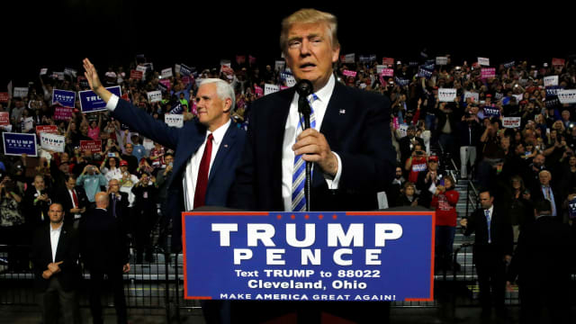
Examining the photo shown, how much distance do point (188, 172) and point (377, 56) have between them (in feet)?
86.8

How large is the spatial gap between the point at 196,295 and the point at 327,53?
1205 millimetres

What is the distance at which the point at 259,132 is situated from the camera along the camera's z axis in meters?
2.38

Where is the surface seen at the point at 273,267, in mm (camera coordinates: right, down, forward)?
(-55, 394, 1847)

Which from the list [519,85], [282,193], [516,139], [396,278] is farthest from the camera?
[519,85]

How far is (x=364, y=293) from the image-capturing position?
6.01 ft

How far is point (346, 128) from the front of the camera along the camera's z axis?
2.25m

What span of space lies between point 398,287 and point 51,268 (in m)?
6.61

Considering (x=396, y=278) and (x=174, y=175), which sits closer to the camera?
(x=396, y=278)

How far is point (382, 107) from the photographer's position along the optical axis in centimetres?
234

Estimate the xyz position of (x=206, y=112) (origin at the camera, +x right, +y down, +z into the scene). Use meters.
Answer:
(-0.65, -0.40, 3.96)

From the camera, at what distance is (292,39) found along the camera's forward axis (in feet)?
7.38

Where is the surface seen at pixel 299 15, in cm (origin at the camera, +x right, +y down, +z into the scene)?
(5, -67, 228)

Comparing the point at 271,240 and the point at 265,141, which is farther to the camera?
the point at 265,141

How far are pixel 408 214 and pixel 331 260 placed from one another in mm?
325

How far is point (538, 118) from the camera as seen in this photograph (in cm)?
1377

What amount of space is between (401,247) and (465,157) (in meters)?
12.5

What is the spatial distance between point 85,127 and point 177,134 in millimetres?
10212

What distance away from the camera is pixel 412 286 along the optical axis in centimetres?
182

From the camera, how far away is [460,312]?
863 cm

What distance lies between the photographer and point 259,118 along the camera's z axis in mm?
2418

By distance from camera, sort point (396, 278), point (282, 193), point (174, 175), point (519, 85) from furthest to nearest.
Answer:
point (519, 85), point (174, 175), point (282, 193), point (396, 278)
